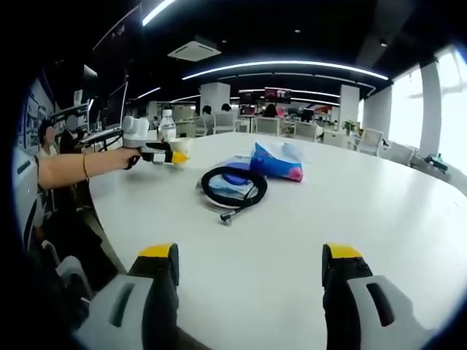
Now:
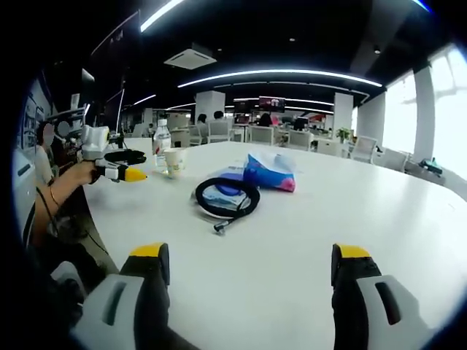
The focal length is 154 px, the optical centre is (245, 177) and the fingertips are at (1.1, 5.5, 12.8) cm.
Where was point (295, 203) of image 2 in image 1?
[302, 193]
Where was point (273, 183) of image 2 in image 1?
[280, 172]
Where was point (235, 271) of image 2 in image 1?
[242, 263]
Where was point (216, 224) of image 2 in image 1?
[222, 214]
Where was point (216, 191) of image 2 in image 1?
[222, 180]
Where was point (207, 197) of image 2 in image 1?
[213, 187]
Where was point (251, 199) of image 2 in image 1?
[259, 189]
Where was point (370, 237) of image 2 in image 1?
[375, 230]
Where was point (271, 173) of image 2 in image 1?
[279, 163]
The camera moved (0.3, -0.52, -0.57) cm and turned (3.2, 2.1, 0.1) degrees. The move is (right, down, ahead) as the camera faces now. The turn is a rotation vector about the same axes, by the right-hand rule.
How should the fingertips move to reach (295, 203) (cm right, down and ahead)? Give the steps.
Same point in image 1: (302, 193)
Lens distortion: small
Corrected for the turn = (302, 193) rotated by (-3.2, -2.1, -0.1) degrees = (296, 201)
Parallax in y = 201 - 203 = -2 px, too small to triangulate
Estimated depth ≈ 32.7 cm
Right of the camera ≈ 11.0 cm
Down from the camera ≈ 5.7 cm
From the fingertips = (right, down, depth) - fingertips = (11.0, 5.7, 32.7) - (1.1, 5.5, 12.8) = (9.9, 0.2, 19.9) cm
Between the fingers? no
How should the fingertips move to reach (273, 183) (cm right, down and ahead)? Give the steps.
Same point in image 1: (280, 172)
Lens distortion: small
Corrected for the turn = (280, 172) rotated by (-3.2, -2.1, -0.1) degrees = (274, 181)
Parallax in y = 181 - 183 = -2 px, too small to triangulate
Estimated depth ≈ 38.7 cm
Right of the camera = (x - centre x) · depth / focal length = (273 - 245) · 38.7 / 154 = 7.0 cm
Down from the camera = (y - centre y) · depth / focal length = (183 - 177) · 38.7 / 154 = 1.5 cm
From the fingertips = (right, down, depth) - fingertips = (7.0, 1.5, 38.7) - (1.1, 5.5, 12.8) = (5.9, -4.0, 25.9) cm
Between the fingers? no
